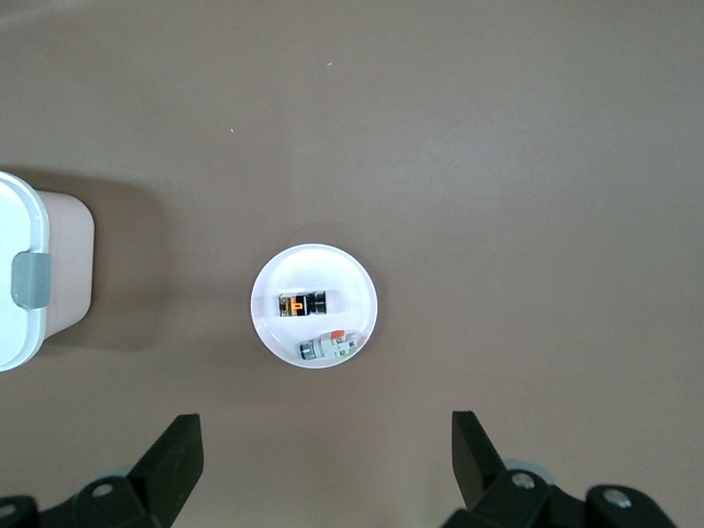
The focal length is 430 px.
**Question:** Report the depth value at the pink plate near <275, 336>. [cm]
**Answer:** 63.5 cm

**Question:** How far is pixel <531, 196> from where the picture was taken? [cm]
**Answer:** 60.8 cm

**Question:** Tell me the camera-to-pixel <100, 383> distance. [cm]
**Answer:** 65.9 cm

